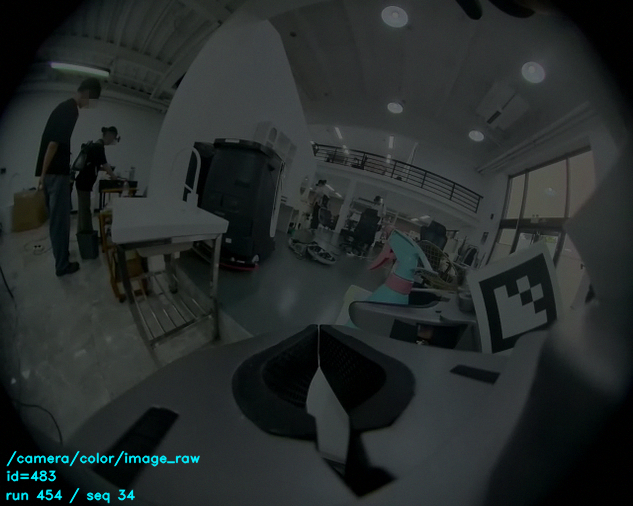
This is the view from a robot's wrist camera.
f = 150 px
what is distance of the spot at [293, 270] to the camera 1.52 metres
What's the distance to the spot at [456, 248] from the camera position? 4.31 metres
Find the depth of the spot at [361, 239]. 3.13 metres
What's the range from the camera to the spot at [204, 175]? 1.07 metres
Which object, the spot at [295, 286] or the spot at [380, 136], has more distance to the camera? the spot at [380, 136]
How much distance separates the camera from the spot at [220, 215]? 1.02 metres
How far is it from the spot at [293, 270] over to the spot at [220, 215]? 0.85 metres
